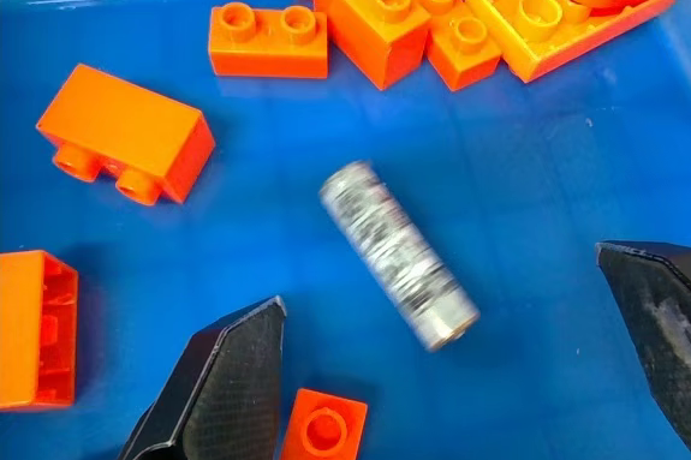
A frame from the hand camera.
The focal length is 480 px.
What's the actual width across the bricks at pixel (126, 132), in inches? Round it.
I'd say 1 inch.
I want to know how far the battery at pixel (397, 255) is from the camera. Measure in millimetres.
Close to 115 millimetres.
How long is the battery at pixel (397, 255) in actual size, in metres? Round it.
Approximately 0.05 metres.
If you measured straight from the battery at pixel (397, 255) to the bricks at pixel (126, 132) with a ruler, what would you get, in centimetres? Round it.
Close to 7 centimetres.
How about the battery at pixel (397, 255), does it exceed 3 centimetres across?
No.
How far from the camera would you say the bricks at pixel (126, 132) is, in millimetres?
Maybe 112 millimetres.
